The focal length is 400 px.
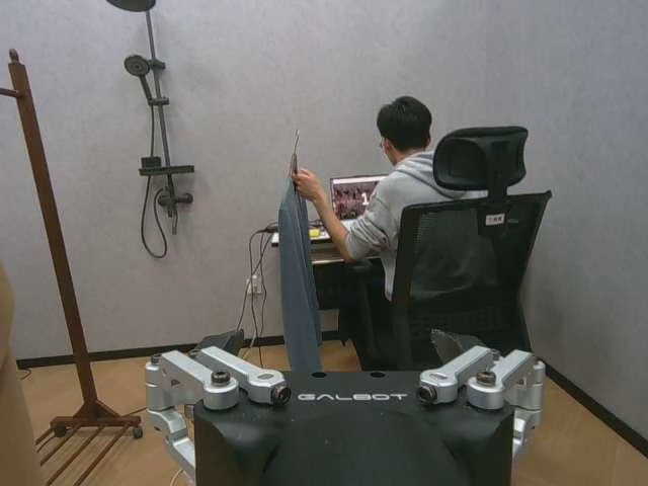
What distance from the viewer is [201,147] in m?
2.24

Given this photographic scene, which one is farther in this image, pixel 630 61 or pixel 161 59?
pixel 161 59

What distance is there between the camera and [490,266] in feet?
4.10

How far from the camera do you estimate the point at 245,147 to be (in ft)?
7.38

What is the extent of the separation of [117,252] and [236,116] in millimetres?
1055

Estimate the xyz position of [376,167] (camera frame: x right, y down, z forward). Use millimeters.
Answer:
(330, -456, 2305)

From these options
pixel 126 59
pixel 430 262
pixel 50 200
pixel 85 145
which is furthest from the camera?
pixel 85 145

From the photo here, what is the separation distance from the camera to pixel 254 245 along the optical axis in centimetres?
235.7

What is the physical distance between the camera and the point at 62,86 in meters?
2.15

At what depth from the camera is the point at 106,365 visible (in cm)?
239.5

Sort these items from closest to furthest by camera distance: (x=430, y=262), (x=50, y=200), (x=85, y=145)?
1. (x=430, y=262)
2. (x=50, y=200)
3. (x=85, y=145)

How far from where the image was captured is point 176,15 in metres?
2.11

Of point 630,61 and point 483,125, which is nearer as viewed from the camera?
point 630,61

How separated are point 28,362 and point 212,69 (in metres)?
2.09

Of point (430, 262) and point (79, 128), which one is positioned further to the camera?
point (79, 128)

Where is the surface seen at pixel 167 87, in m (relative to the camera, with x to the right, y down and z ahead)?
(-0.834, -0.873, 2.172)

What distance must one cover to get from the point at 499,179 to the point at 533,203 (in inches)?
7.92

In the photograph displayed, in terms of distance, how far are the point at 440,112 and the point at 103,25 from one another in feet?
6.22

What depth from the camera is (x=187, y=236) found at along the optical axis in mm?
2330

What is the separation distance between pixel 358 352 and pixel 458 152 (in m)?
1.04

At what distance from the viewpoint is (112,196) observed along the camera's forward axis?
2268 mm

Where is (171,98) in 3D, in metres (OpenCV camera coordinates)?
(-0.815, -0.816, 2.185)

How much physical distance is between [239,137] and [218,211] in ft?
1.44
